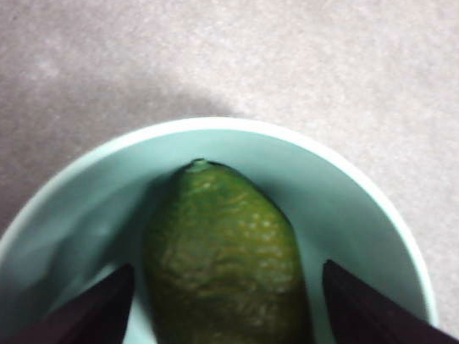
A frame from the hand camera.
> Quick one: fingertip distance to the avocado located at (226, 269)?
approximately 19 millimeters
